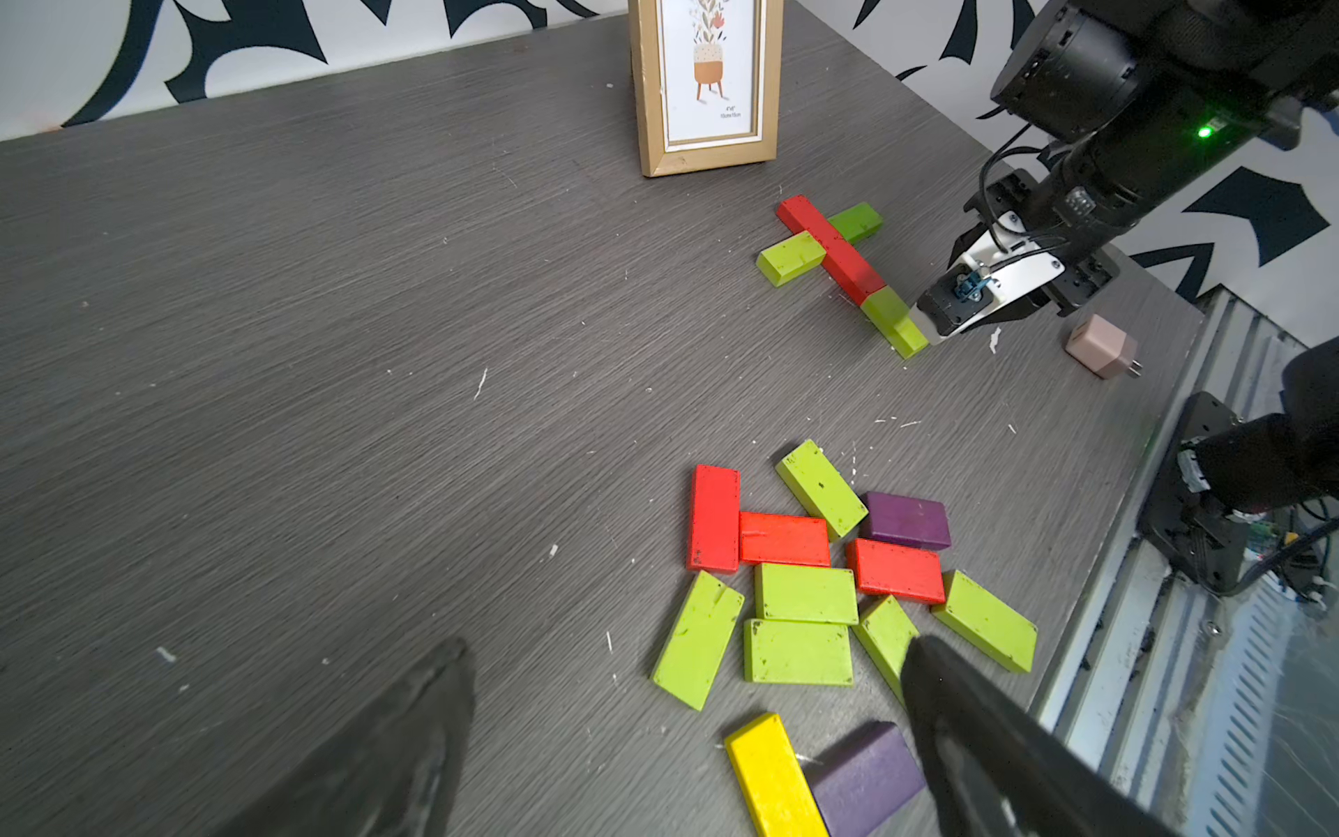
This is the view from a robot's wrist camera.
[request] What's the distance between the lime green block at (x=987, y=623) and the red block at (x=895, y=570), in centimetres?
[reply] Approximately 6.4 cm.
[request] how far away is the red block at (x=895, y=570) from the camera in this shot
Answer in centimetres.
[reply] Around 29.2 cm.
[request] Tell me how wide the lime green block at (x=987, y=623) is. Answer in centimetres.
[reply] It measures about 3.3 cm.
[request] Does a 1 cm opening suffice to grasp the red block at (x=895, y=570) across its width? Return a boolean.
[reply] false
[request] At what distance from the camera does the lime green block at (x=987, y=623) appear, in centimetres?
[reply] Roughly 29.0 cm from the viewpoint.
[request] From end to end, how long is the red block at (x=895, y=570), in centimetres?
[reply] Maybe 6.3 cm.
